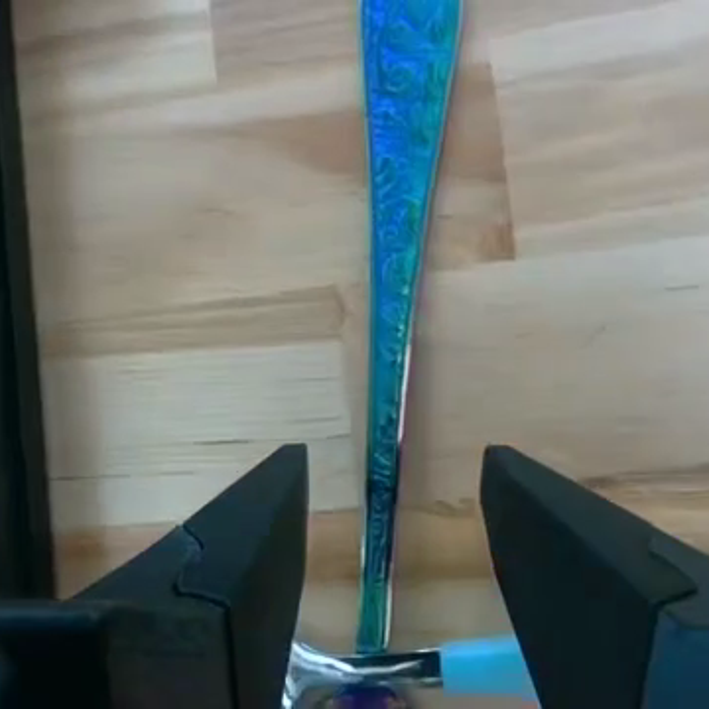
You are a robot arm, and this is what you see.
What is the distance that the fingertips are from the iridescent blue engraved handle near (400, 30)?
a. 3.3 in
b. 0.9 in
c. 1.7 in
a
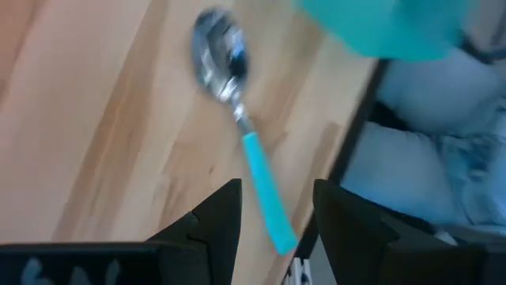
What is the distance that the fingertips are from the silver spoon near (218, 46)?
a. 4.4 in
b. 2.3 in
a
